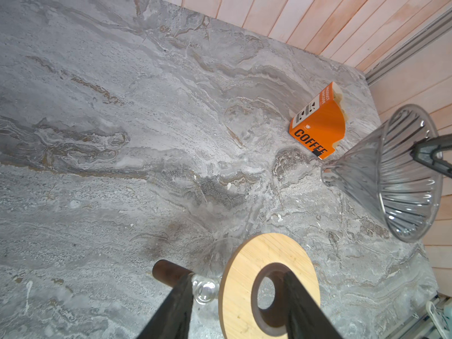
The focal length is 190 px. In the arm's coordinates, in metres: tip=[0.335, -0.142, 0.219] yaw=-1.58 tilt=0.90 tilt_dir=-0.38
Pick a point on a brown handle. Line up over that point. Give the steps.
Brown handle: at (165, 271)
Spot straight below the gripper: (174, 263)
Gap right in the picture ≈ -0.017 m
Gap up in the picture ≈ -0.006 m
Picture right, in the arm's axes = (cos(yaw), sin(yaw)) = (cos(-1.58), sin(-1.58)) = (-0.009, -1.000)
Picture up, in the arm's axes = (-sin(yaw), cos(yaw)) = (1.000, -0.009)
Move = gap right × picture right + gap up × picture up = -0.017 × (-0.009, -1.000) + (-0.006) × (1.000, -0.009) = (-0.006, 0.017) m
Target = tip + move = (0.335, -0.142) + (-0.006, 0.017) = (0.329, -0.125) m
Distance to move = √((-0.006)² + 0.017²) = 0.018 m
Lined up before moving (within 0.02 m)? 0.018 < 0.02, so yes
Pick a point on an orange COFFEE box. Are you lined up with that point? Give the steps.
Orange COFFEE box: at (317, 129)
Spot straight below the gripper: (174, 263)
Gap right in the picture ≈ 0.262 m
Gap up in the picture ≈ 0.239 m
Picture right, in the arm's axes = (cos(yaw), sin(yaw)) = (cos(-1.58), sin(-1.58)) = (-0.009, -1.000)
Picture up, in the arm's axes = (-sin(yaw), cos(yaw)) = (1.000, -0.009)
Move = gap right × picture right + gap up × picture up = 0.262 × (-0.009, -1.000) + 0.239 × (1.000, -0.009) = (0.237, -0.264) m
Target = tip + move = (0.335, -0.142) + (0.237, -0.264) = (0.572, -0.406) m
Distance to move = √(0.237² + (-0.264)²) = 0.355 m
Lined up (within 0.02 m)? 0.355 ≥ 0.02, so no
